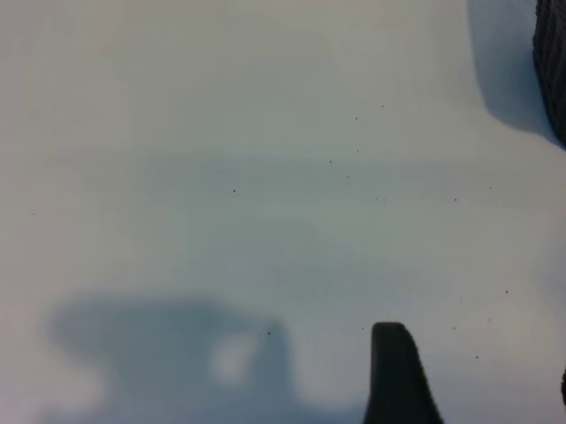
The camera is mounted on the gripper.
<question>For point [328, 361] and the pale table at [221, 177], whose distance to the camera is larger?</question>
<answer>the pale table at [221, 177]</answer>
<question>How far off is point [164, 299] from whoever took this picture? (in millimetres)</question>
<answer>approx. 308 mm</answer>
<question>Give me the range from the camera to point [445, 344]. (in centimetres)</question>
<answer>approx. 30.3 cm</answer>
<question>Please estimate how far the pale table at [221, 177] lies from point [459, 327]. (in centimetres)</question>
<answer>approx. 20.3 cm</answer>
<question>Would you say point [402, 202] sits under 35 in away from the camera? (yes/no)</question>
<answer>yes</answer>
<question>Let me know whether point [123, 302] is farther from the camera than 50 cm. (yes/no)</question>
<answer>no</answer>
